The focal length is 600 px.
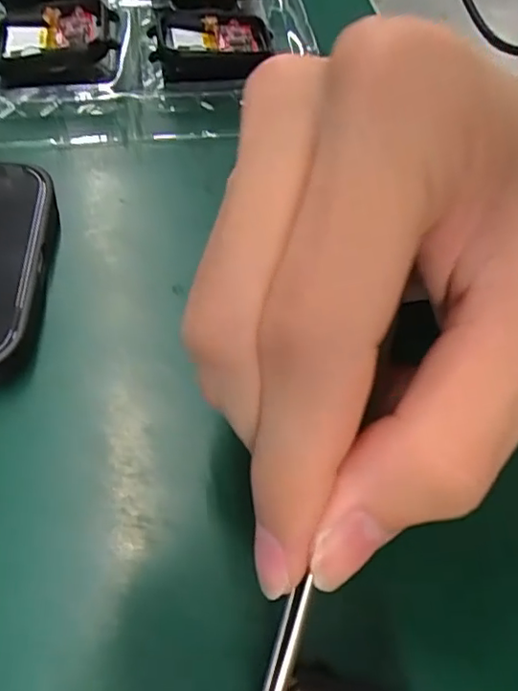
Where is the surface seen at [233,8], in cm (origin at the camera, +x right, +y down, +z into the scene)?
(-1.1, -13.7, 25.3)

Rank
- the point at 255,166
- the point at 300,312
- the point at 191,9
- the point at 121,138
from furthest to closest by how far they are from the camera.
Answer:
the point at 191,9, the point at 121,138, the point at 255,166, the point at 300,312

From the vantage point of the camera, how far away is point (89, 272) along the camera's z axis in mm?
247

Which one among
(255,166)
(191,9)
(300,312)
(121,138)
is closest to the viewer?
(300,312)

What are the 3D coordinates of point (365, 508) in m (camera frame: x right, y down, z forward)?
(0.019, 0.029, 0.106)

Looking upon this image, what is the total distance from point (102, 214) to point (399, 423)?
6.60 inches

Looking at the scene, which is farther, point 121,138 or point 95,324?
point 95,324

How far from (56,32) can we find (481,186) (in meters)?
0.188

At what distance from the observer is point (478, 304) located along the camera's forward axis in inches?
4.59

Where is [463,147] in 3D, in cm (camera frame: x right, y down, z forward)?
(3.7, -3.6, 11.3)

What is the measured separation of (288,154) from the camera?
0.115m

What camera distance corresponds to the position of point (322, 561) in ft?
0.352

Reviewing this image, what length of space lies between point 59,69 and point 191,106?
0.160ft

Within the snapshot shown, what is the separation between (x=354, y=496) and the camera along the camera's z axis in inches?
4.17

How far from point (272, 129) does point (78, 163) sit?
4.95 inches

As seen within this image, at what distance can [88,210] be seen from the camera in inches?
9.20

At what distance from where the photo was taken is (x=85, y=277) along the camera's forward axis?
0.814 feet

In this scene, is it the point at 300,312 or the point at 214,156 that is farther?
the point at 214,156

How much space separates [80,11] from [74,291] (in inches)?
4.21

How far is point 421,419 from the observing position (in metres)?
0.108

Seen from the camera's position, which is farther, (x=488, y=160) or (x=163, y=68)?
(x=163, y=68)

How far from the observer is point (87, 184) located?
0.226m

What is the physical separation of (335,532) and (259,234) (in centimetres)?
5.6
